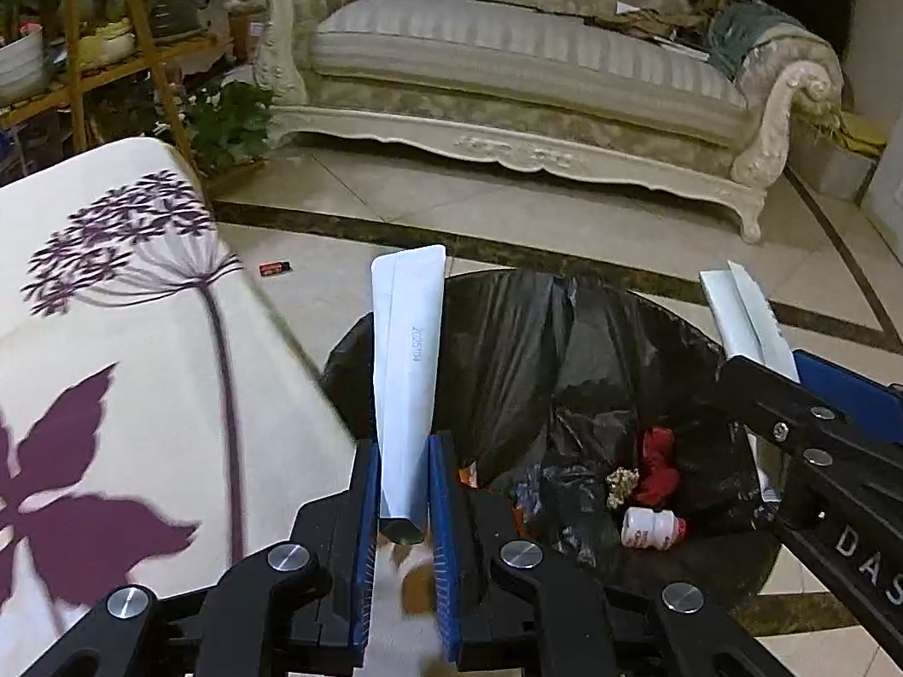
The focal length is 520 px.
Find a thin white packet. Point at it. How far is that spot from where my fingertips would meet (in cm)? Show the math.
Where the fingertips would meet: at (401, 463), depth ≈ 13.1 cm
Thin white packet: at (410, 366), depth ≈ 13.2 cm
Ahead = object depth - fingertip depth = 13.2 - 13.1 = 0.1 cm
Right of the fingertips ≈ 0.2 cm
Down from the fingertips ≈ -2.5 cm
Distance = √(ahead² + right² + down²) = √(0.1² + 0.2² + (-2.5)²) = 2.5 cm
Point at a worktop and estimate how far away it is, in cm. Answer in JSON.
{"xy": [72, 349], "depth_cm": 18.9}
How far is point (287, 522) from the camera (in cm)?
14.5
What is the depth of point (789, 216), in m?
1.604
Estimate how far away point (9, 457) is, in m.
0.152
